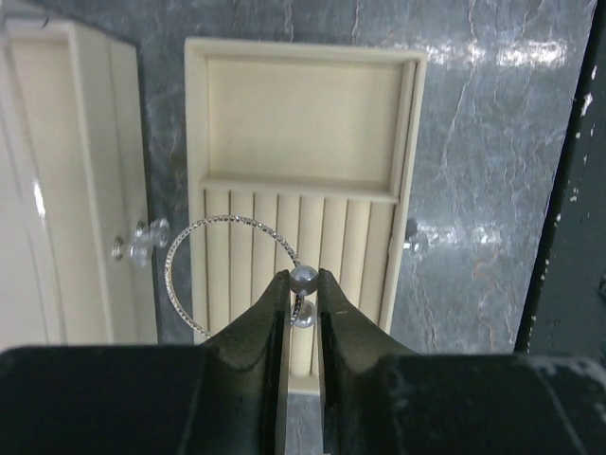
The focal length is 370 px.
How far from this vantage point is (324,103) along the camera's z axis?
0.231 meters

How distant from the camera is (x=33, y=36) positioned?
171 mm

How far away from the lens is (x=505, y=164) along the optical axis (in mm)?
240

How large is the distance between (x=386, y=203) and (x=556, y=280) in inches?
5.46

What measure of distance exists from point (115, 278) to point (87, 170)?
65 millimetres

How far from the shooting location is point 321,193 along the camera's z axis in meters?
0.230

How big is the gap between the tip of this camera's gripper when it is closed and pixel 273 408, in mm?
85

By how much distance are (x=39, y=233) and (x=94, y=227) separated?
0.056m

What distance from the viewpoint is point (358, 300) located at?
25.8 centimetres

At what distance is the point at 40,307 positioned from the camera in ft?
0.780

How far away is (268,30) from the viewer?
0.223 m

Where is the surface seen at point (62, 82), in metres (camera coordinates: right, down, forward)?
(-0.128, -0.076, 0.190)

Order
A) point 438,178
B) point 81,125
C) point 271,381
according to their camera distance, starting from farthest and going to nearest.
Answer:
point 438,178 → point 81,125 → point 271,381

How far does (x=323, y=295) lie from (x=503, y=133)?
0.616ft

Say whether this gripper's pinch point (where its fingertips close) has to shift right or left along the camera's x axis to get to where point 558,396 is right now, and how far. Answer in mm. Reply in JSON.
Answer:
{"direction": "right", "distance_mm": 23}

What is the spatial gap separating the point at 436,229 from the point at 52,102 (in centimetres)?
24.1

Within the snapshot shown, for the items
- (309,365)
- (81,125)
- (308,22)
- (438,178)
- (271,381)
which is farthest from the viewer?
(309,365)

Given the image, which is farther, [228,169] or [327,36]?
[228,169]

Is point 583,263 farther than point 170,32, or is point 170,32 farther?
point 583,263

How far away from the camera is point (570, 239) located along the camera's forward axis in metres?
0.251

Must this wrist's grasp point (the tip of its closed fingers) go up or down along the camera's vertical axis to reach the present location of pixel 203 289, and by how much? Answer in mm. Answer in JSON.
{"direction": "down", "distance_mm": 23}

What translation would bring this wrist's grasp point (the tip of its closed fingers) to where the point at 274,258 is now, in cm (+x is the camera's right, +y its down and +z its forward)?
(-2.2, 0.1, 10.4)

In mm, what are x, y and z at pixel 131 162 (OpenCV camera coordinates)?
(-109, -41, 227)

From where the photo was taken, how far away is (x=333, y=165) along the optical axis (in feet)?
0.792

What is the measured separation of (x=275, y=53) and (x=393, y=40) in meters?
0.072

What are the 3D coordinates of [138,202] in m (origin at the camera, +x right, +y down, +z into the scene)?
(-0.111, -0.017, 0.242)

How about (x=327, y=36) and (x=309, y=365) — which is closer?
(x=327, y=36)
